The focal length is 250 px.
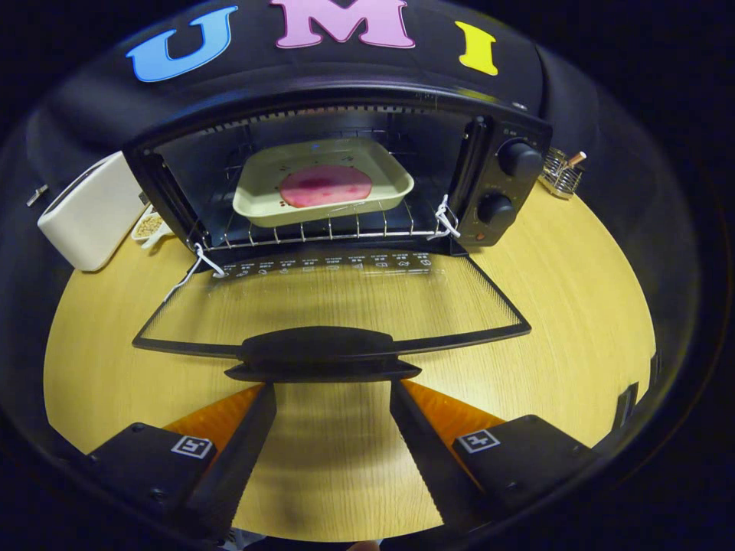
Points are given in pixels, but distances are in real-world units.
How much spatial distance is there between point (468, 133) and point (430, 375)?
0.215 m

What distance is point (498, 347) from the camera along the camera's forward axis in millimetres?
196

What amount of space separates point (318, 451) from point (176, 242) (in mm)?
338

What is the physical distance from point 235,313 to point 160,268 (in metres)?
0.158

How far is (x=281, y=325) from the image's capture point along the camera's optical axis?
20.4 cm

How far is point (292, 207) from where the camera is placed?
177 millimetres

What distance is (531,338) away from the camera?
20.1 centimetres

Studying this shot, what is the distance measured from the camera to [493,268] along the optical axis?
25.0 cm

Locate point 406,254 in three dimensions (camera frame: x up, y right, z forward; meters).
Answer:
(0.025, 0.040, 0.253)

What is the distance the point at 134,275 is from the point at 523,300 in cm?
48.8

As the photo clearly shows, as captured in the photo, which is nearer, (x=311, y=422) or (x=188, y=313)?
(x=311, y=422)

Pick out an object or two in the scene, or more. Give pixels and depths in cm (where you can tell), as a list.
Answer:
- wire rack (321, 229)
- wire holder (563, 176)
- door handle (321, 353)
- white toaster (88, 214)
- toaster oven (337, 176): 20.2 cm

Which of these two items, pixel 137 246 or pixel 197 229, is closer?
pixel 197 229

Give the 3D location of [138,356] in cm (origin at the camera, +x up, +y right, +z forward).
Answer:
(-10.2, -24.8, 17.5)

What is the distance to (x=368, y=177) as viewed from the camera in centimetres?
20.3

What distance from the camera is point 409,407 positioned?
0.350 feet

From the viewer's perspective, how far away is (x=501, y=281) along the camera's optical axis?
9.45 inches
